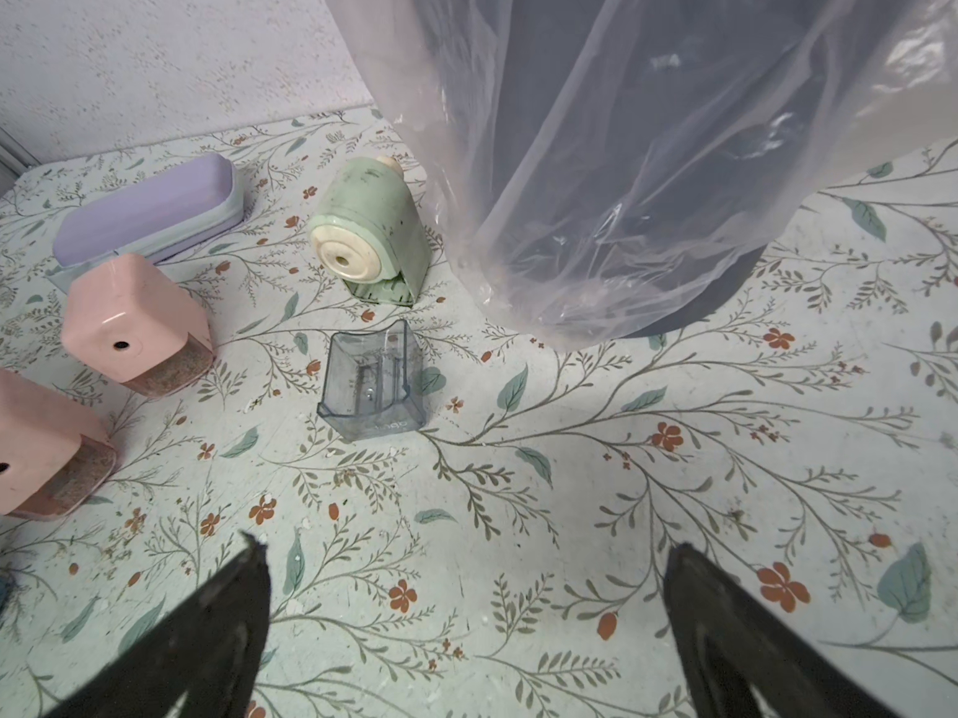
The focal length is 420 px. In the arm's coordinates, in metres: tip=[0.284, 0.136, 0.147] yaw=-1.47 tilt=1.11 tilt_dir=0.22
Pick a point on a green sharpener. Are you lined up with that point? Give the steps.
Green sharpener: pixel (373, 231)
Going straight down, the gripper lands at: (539, 623)
Gap right in the picture ≈ -0.076 m
Gap up in the picture ≈ 0.186 m
Picture right, in the arm's axes = (cos(yaw), sin(yaw)) = (cos(-1.47), sin(-1.47)) = (0.101, -0.995)
Picture up, in the arm's axes = (-sin(yaw), cos(yaw)) = (0.995, 0.101)
Move = gap right × picture right + gap up × picture up = -0.076 × (0.101, -0.995) + 0.186 × (0.995, 0.101) = (0.177, 0.094) m
Target = tip + move = (0.284, 0.136) + (0.177, 0.094) = (0.461, 0.230) m
Length of the move = √(0.177² + 0.094²) = 0.200 m
Lined up (within 0.02 m)? 0.200 ≥ 0.02, so no
